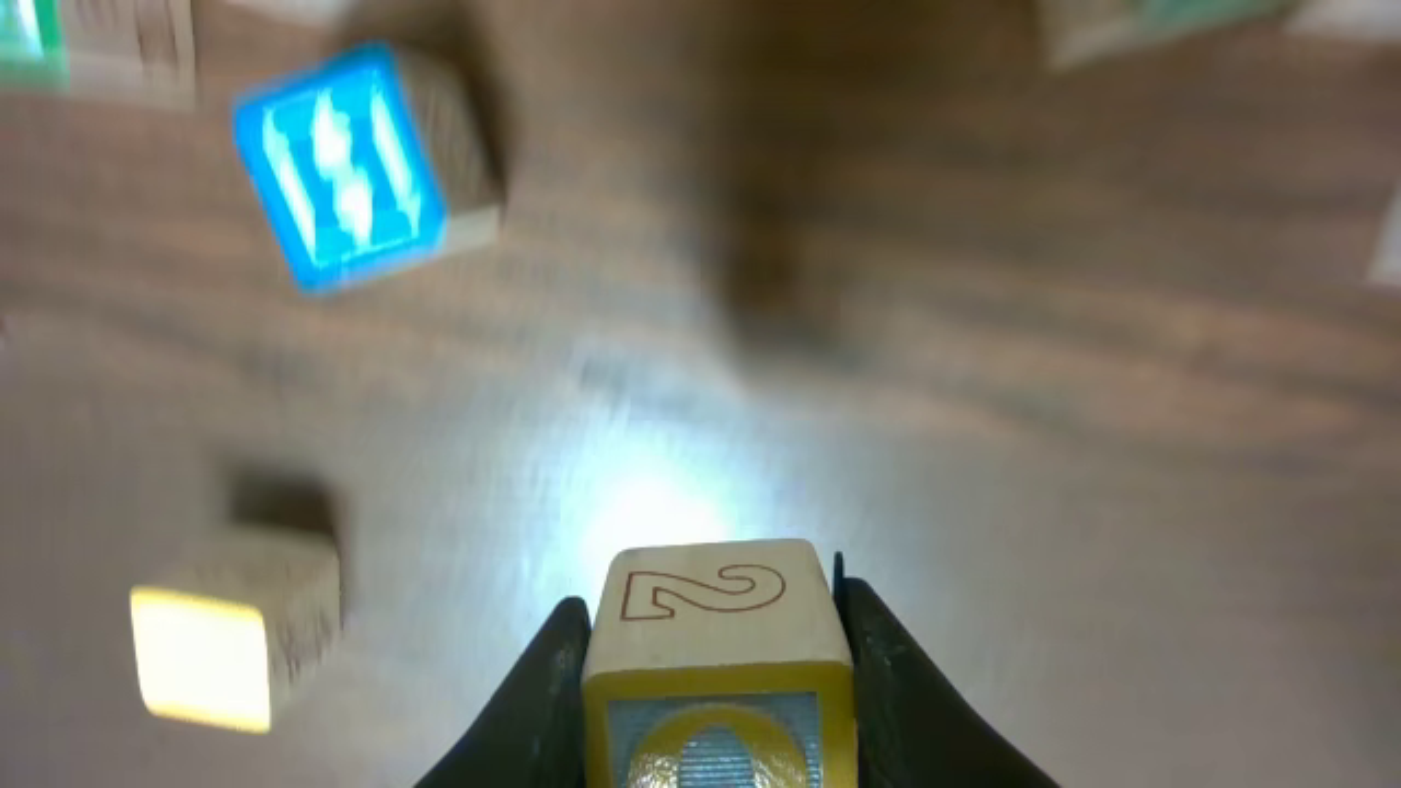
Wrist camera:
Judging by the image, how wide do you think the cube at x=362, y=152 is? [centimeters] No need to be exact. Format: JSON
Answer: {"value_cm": 4}
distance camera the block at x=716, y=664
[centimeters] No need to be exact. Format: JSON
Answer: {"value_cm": 7}
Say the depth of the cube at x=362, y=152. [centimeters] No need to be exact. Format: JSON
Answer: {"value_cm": 12}
